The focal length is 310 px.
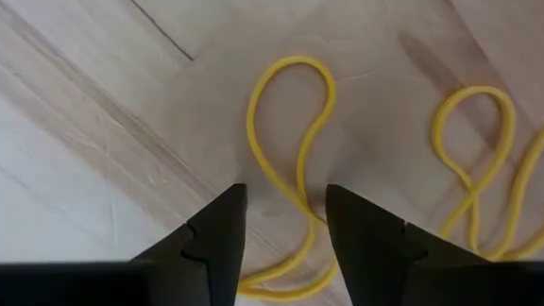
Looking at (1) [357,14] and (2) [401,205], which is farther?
(2) [401,205]

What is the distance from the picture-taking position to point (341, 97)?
0.093 meters

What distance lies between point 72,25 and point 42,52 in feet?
0.038

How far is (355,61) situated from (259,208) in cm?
5.6

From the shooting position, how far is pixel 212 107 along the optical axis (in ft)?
0.299

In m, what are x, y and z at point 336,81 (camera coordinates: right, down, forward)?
(0.019, -0.021, 0.091)

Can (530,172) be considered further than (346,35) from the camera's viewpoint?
Yes

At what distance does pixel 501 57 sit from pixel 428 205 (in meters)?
0.052

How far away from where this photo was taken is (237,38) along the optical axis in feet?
0.277

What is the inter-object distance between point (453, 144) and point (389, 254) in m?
0.055

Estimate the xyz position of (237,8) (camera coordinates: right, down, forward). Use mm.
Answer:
(-9, -39, 82)

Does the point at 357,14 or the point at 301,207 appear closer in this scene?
the point at 357,14

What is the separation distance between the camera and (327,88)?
9.2 cm

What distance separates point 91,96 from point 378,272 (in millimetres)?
90

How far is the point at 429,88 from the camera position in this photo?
0.094m

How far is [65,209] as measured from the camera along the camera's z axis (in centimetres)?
10.0

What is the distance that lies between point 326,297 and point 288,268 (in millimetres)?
23

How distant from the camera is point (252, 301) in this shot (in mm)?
121

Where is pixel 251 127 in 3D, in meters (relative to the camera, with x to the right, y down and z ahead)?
(-0.006, -0.008, 0.093)

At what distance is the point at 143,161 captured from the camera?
0.096m

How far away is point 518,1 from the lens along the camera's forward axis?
87 mm
